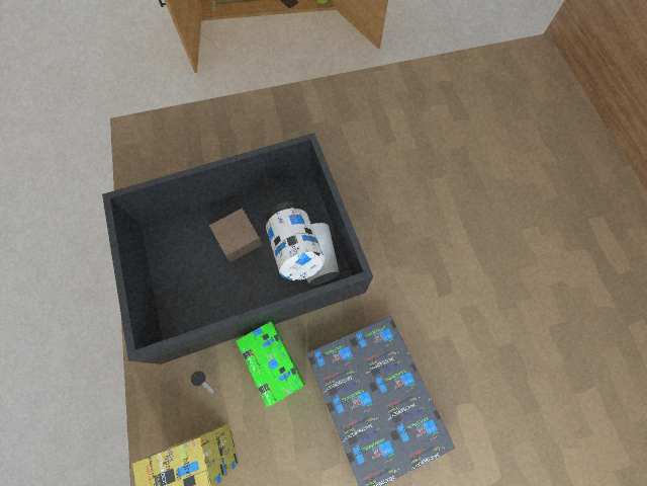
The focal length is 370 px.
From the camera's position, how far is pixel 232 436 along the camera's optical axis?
629 millimetres

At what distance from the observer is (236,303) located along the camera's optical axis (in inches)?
27.88

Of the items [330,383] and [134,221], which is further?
[134,221]

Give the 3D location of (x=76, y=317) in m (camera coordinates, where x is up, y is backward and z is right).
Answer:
(-0.301, -1.498, -1.002)

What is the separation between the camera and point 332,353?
62.3cm

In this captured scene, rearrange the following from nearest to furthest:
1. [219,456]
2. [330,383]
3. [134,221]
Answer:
[219,456], [330,383], [134,221]

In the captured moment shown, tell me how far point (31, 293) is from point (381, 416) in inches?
63.39

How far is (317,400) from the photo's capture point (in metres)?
0.651

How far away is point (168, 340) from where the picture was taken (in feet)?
1.871

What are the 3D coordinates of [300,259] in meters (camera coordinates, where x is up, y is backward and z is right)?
(-0.025, -0.565, -0.035)

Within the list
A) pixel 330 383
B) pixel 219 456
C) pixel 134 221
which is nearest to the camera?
pixel 219 456

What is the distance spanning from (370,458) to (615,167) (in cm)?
79.6

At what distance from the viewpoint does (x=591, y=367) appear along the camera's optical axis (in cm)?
67.0

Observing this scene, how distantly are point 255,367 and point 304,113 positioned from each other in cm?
57.4

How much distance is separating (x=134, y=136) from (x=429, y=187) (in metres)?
0.673

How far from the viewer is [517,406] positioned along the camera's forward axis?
647 millimetres

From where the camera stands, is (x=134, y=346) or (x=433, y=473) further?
(x=433, y=473)

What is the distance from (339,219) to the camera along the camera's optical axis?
672 millimetres

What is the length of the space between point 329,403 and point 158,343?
0.933ft

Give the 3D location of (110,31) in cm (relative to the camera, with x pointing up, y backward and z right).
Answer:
(116.7, -204.5, -117.8)

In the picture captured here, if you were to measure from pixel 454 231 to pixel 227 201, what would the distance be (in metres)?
0.478

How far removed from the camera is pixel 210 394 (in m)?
0.655

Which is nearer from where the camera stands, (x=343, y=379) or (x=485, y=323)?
(x=343, y=379)
